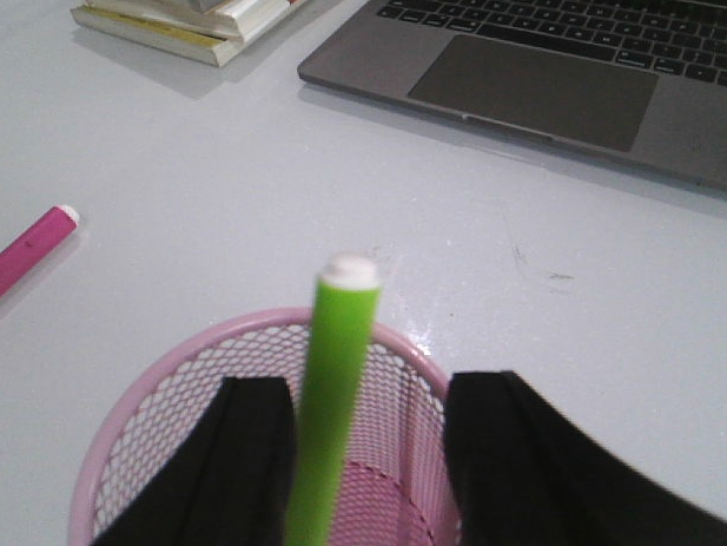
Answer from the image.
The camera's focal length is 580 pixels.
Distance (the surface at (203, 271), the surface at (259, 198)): 6 cm
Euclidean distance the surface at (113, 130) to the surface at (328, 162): 15 cm
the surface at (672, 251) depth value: 29 cm
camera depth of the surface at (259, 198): 33 cm
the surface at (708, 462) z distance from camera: 23 cm
